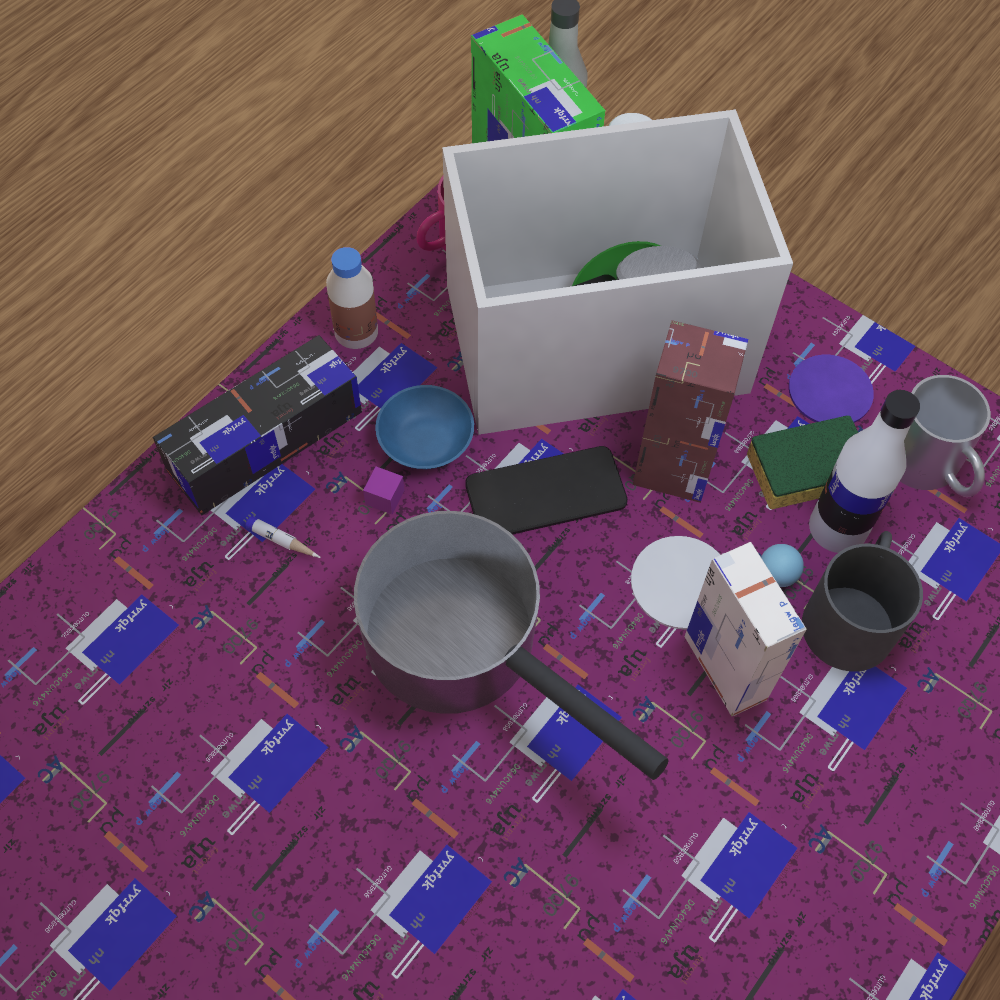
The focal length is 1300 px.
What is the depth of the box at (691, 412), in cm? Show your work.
Physical size ≈ 7.1 cm
Endpoints: (650, 401), (725, 421)
Size in the image = sqrt((725 - 650)^2 + (421 - 401)^2) = 78 px
Distance = focal length * physical size / size in the image = 1300 * 7.1 / 78 = 118.3 cm
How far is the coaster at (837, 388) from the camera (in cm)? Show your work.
Physical size ≈ 9.0 cm
Endpoints: (789, 387), (872, 389)
Size in the image = sqrt((872 - 789)^2 + (389 - 387)^2) = 83 px
Distance = focal length * physical size / size in the image = 1300 * 9.0 / 83 = 141.0 cm
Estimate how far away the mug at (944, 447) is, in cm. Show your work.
Physical size ≈ 11.5 cm
Endpoints: (941, 487), (952, 376)
Size in the image = sqrt((952 - 941)^2 + (487 - 376)^2) = 112 px
Distance = focal length * physical size / size in the image = 1300 * 11.5 / 112 = 133.5 cm
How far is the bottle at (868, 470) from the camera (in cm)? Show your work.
Physical size ≈ 5.8 cm
Endpoints: (839, 456), (896, 484)
Size in the image = sqrt((896 - 839)^2 + (484 - 456)^2) = 64 px
Distance = focal length * physical size / size in the image = 1300 * 5.8 / 64 = 117.8 cm
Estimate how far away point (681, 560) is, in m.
1.305
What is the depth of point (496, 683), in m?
1.193
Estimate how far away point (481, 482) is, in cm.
134.0
